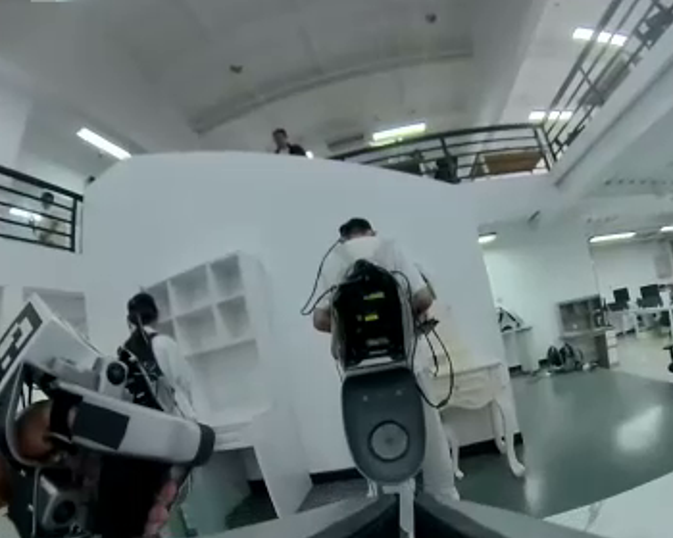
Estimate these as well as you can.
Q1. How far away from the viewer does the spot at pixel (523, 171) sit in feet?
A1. 12.3

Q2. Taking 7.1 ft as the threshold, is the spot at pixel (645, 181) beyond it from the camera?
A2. yes

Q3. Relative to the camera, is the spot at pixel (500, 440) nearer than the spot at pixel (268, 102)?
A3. yes

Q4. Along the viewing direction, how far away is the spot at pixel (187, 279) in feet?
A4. 7.6

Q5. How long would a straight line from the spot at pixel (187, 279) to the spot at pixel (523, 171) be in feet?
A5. 14.3

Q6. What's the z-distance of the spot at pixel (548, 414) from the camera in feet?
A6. 6.2

